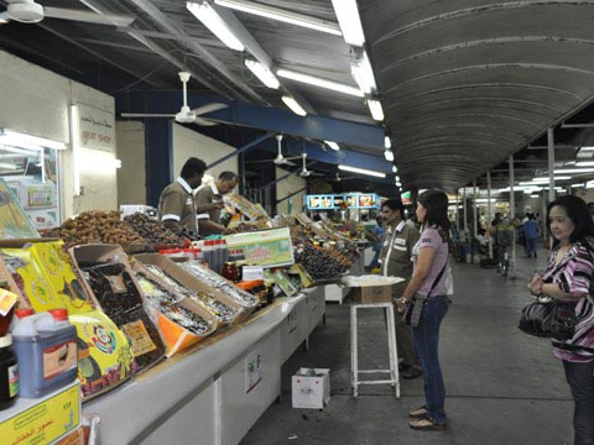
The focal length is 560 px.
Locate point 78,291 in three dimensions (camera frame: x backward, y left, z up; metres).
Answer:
(-2.09, 0.81, -0.26)

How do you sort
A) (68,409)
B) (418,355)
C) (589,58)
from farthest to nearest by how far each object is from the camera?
(589,58)
(418,355)
(68,409)

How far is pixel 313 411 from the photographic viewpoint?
4421 millimetres

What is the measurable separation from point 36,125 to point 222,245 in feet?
18.1

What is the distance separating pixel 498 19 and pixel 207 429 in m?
4.45

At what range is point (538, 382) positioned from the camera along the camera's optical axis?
16.7 ft

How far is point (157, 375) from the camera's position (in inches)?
83.1

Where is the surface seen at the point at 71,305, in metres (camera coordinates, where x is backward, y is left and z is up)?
(-1.98, 0.80, -0.30)

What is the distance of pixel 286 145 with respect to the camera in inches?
724

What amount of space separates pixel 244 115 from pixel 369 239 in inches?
204

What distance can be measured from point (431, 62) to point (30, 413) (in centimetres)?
612

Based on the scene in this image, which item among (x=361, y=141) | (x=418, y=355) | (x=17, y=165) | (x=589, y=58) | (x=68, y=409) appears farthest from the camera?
(x=361, y=141)

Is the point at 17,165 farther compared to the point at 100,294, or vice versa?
the point at 17,165

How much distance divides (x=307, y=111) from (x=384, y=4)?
21.5 feet

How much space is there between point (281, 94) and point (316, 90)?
4.95 ft

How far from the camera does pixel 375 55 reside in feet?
20.2

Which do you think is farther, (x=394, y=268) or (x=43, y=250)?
(x=394, y=268)

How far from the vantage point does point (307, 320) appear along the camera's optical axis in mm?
6065

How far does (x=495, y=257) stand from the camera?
17786mm

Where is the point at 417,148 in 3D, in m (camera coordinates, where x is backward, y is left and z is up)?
(-13.58, -2.90, 1.77)

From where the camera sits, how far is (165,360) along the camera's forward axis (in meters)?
2.35

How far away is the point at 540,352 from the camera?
20.5 ft

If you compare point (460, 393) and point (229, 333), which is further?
point (460, 393)
